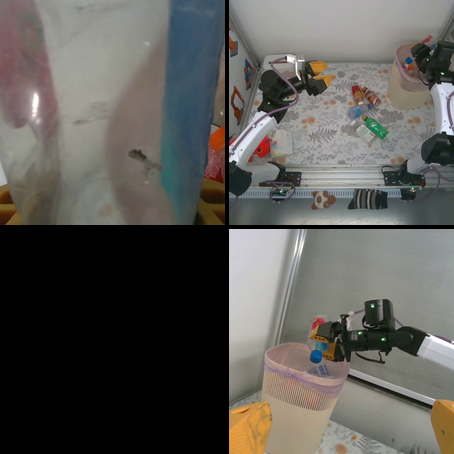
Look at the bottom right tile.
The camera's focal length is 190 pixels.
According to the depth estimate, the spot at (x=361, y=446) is 0.69 metres from the camera.
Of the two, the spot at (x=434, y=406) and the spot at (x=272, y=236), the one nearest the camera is the spot at (x=434, y=406).
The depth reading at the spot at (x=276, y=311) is 0.87 metres.
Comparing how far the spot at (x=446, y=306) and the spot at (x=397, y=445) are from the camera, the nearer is the spot at (x=446, y=306).
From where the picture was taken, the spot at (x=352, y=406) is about 0.89 metres away.
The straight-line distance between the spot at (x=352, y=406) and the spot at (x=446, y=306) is 0.60 metres.
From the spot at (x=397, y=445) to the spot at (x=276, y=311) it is 0.84 metres.
